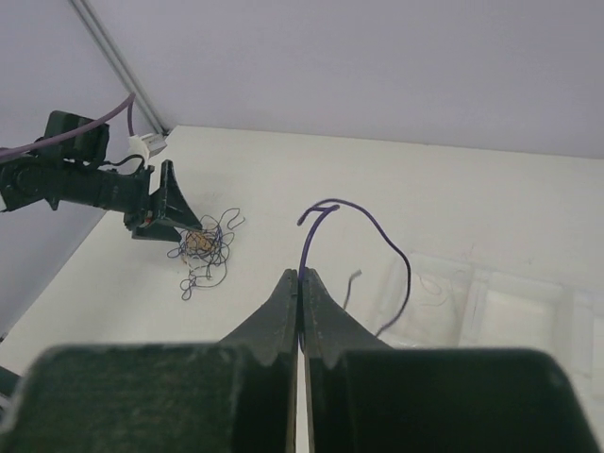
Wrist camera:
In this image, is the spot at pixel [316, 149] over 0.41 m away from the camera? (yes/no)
yes

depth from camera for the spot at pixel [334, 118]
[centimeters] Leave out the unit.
84.0

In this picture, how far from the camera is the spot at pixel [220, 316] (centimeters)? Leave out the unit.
64.9

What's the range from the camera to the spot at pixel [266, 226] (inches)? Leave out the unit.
29.6

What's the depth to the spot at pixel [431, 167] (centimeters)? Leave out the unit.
75.6

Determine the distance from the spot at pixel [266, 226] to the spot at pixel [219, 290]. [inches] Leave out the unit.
6.3

